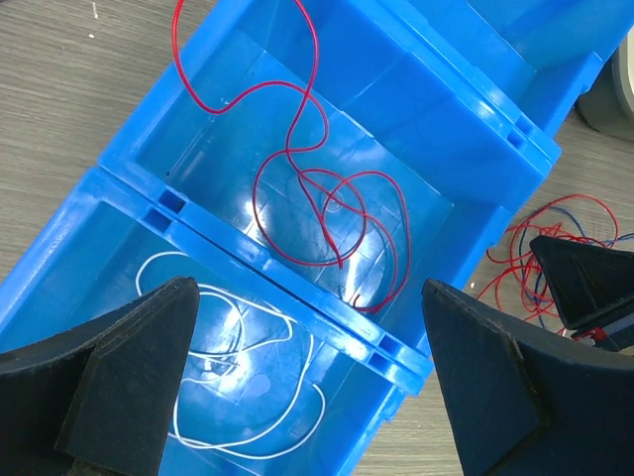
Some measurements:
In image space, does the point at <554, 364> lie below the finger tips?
yes
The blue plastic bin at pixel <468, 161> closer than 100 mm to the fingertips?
no
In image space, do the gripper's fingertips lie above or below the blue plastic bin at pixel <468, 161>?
below
